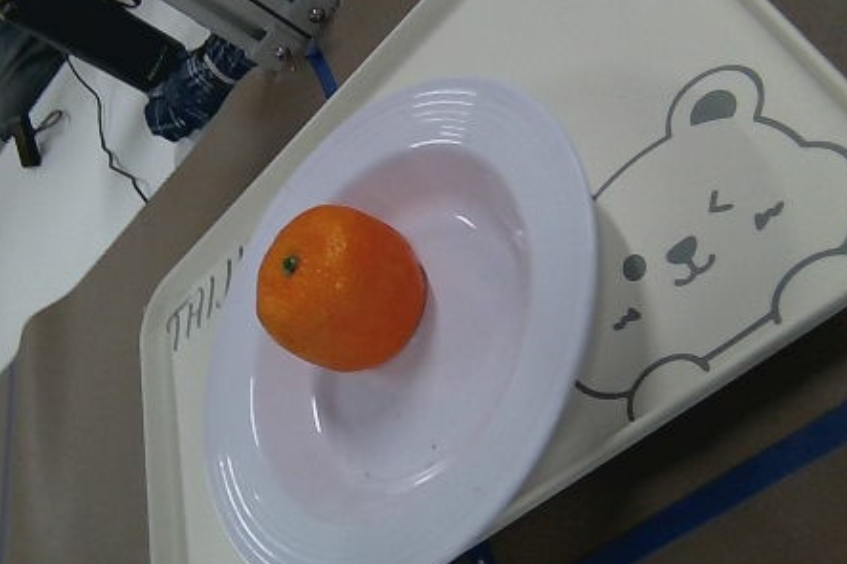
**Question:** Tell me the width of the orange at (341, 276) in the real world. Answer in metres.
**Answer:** Probably around 0.073 m.

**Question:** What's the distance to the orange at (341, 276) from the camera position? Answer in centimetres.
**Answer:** The orange at (341, 276) sits about 36.0 cm away.

